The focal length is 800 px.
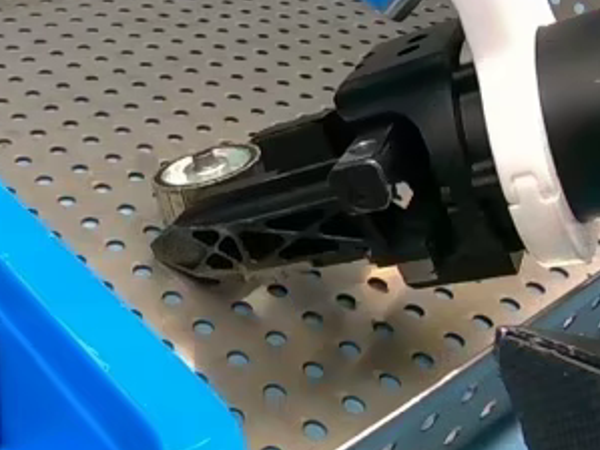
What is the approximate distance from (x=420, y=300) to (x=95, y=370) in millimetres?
148

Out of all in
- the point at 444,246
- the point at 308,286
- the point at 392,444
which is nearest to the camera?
the point at 392,444

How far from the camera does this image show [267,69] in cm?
37.4

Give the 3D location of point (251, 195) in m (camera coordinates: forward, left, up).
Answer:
(0.219, 0.014, 0.008)

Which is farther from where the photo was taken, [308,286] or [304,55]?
[304,55]

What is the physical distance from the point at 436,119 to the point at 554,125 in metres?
0.025

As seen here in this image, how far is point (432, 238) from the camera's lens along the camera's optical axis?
0.203 meters

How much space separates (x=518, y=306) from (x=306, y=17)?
8.91 inches

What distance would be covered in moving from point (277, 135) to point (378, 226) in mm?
46

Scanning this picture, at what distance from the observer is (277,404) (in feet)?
0.682

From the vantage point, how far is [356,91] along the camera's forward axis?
0.647 ft

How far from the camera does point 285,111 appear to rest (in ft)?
1.121

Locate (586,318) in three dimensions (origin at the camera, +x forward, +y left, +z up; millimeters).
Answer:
(237, -79, -27)

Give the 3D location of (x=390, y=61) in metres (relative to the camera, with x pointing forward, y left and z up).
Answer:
(0.196, -0.021, 0.039)

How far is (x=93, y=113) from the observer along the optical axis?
1.032 ft

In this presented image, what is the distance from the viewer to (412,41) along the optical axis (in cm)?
20.1

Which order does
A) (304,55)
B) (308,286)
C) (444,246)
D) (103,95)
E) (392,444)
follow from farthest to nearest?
(304,55) → (103,95) → (308,286) → (444,246) → (392,444)

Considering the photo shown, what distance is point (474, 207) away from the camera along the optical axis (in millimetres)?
191

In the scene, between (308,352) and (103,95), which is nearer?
(308,352)

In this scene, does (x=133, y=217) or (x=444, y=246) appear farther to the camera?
(x=133, y=217)

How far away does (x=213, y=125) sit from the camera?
32.1 centimetres

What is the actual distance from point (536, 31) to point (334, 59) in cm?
22.1

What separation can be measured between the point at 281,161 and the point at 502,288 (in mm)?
89
